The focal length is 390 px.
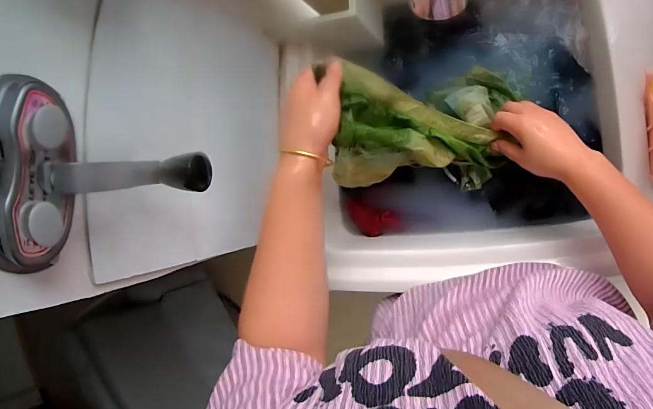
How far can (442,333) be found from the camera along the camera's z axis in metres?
0.356

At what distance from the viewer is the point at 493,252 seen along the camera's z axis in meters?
0.541

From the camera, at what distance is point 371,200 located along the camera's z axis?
61.9 centimetres

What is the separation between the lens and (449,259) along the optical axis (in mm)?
550

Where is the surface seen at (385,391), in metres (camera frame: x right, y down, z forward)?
(0.034, 0.134, 0.251)

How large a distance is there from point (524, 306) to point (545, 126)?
0.801ft

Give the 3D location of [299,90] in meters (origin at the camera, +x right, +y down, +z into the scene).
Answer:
(-0.033, -0.124, 0.417)

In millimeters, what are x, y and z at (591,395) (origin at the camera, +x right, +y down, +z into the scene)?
(157, 136, 187)

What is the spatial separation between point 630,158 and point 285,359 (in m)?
0.505

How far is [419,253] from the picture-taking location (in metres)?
0.573

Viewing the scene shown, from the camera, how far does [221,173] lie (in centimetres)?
46.9

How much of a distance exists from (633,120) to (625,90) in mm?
46

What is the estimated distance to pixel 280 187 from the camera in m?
0.412

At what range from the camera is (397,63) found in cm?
60.0

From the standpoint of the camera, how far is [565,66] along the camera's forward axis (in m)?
0.490

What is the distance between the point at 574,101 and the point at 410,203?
0.310m
